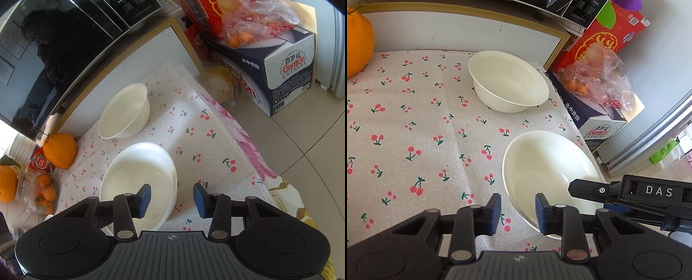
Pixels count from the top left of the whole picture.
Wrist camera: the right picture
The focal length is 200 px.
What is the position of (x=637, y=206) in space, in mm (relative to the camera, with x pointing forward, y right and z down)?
(135, 99, 54)

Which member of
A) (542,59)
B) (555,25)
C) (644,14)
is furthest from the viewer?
(644,14)

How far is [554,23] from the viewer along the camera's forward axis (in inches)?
15.45

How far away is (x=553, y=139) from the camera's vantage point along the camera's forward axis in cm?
20.3

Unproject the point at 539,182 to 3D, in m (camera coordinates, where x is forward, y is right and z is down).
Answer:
(0.192, 0.020, 0.042)

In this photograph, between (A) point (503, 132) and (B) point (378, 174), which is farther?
(A) point (503, 132)

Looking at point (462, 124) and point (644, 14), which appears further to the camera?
point (644, 14)

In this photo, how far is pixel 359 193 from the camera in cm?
12.6

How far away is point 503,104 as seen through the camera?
22.9 centimetres

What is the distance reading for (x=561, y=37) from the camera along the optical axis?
1.301ft

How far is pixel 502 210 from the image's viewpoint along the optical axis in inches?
7.24

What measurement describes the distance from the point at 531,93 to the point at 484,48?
154 millimetres

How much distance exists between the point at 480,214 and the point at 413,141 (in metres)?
0.13

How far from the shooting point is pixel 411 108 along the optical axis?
0.671ft

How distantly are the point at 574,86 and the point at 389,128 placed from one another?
503 millimetres

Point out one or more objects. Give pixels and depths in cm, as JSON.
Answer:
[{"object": "white bowl", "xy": [508, 88], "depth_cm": 30.2}, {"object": "cherry-print cloth", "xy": [396, 131], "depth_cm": 17.8}, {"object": "white plate", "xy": [546, 168], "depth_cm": 20.3}]

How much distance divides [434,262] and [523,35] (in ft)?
1.31

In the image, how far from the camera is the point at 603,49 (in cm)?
52.5
